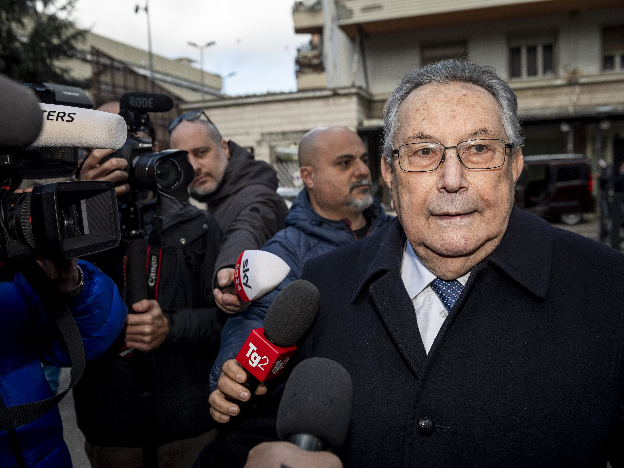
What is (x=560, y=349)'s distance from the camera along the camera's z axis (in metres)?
1.34

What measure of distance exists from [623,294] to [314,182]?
1.94 m

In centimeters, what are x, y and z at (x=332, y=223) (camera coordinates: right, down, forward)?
(12, -6, 278)

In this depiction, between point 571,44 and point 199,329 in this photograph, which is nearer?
point 199,329

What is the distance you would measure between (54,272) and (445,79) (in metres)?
1.46

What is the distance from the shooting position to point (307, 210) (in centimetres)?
278

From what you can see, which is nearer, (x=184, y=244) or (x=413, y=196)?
(x=413, y=196)

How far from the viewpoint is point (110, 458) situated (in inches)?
89.4

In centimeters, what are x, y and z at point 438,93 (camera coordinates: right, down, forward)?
(41, -45, 153)

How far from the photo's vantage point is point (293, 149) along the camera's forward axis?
15.3 metres

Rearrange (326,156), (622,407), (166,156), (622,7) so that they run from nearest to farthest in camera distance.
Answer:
(622,407) < (166,156) < (326,156) < (622,7)

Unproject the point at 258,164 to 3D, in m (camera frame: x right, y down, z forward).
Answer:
(-0.38, -0.50, 3.42)

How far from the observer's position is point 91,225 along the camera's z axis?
1541 millimetres

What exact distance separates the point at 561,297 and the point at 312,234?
1.43 m

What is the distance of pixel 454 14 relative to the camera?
50.7 feet

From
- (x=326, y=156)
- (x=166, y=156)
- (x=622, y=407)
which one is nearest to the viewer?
(x=622, y=407)

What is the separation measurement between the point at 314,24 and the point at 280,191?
1692 centimetres

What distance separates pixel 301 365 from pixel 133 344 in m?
1.21

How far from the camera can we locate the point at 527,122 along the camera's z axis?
1566 cm

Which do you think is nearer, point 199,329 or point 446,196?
point 446,196

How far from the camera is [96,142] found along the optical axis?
3.68 feet

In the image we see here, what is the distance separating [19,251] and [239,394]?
28.9 inches

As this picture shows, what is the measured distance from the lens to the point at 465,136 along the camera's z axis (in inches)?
58.4
